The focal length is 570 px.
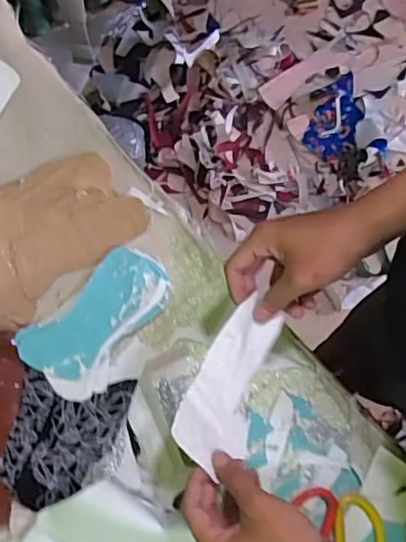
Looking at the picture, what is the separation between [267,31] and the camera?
1.610 m

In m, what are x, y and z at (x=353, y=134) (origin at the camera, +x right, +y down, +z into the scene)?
(0.391, -0.350, 1.537)

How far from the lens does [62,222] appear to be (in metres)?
0.653

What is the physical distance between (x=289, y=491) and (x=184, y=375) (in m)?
0.168

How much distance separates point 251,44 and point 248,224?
1.642 ft

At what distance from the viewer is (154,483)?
0.590 m

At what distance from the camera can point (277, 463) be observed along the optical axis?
1.981 feet

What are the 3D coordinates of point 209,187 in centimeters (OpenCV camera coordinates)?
(1.6, -21.2, 150.3)

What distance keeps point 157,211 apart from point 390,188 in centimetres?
30.4

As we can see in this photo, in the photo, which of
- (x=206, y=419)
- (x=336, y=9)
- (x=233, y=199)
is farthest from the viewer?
(x=336, y=9)

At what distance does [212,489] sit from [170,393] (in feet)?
0.532

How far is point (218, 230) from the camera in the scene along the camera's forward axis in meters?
1.476

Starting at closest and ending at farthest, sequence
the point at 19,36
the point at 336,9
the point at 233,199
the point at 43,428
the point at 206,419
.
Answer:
the point at 206,419, the point at 43,428, the point at 19,36, the point at 233,199, the point at 336,9

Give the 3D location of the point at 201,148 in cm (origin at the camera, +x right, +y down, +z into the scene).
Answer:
(-0.7, -31.6, 152.3)

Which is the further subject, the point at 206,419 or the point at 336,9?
the point at 336,9

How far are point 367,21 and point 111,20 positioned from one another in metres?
0.694

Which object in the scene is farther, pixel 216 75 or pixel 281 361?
pixel 216 75

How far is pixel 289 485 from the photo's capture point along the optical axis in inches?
23.29

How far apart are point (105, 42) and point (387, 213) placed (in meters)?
1.336

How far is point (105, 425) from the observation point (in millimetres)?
604

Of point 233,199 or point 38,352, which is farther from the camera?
point 233,199

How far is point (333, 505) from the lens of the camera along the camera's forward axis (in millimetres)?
583

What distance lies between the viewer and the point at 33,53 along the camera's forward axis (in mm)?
742
